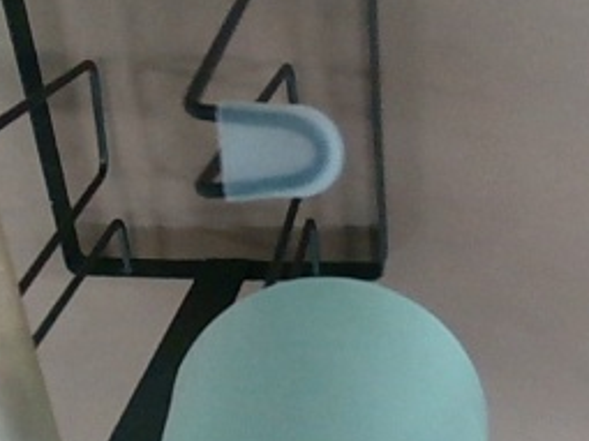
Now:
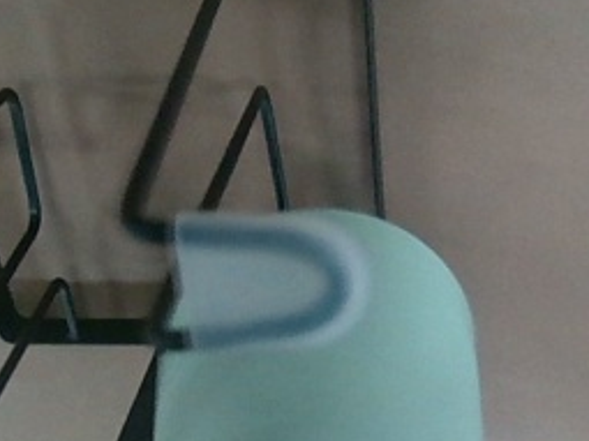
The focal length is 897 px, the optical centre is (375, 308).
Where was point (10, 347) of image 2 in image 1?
[71, 277]
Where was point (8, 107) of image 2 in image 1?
[87, 75]
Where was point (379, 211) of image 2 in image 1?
[381, 172]
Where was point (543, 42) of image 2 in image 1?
[512, 36]
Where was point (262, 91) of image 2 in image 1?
[288, 67]
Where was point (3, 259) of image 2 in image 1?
[73, 201]
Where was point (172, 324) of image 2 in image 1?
[214, 177]
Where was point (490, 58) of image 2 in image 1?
[470, 48]
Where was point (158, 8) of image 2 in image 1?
[209, 1]
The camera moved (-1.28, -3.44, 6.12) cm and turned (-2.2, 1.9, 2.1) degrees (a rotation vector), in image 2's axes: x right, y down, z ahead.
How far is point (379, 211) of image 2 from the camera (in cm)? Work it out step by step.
Match in image 1: (381, 172)
Lens distortion: small
With the camera's turn undone = (381, 172) rotated by (2.2, -1.9, -2.1) degrees = (346, 137)
Disparity in y = 137 - 211 = -74 px
Pixels from centre = 137 - 308 = -171 px
Depth = (focal length × move down - pixels from centre × move ahead) / disparity = (897 × (-3.44) - (-171) × 6.12) / (-74) = (-3085.68 - (-1046.52)) / (-74) = -2039.16 / (-74) = 27.6 cm
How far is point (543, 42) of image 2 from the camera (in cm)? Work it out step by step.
Match in image 1: (512, 36)
Lens distortion: small
With the camera's turn undone = (512, 36) rotated by (2.2, -1.9, -2.1) degrees = (472, -5)
Disparity in x = 472 - 543 = -71 px
Pixels from centre = 472 - 375 = 97 px
Depth = (focal length × move right - pixels from centre × move ahead) / disparity = (897 × (-1.28) - 97 × 6.12) / (-71) = (-1148.16 - 593.64) / (-71) = -1741.8 / (-71) = 24.5 cm
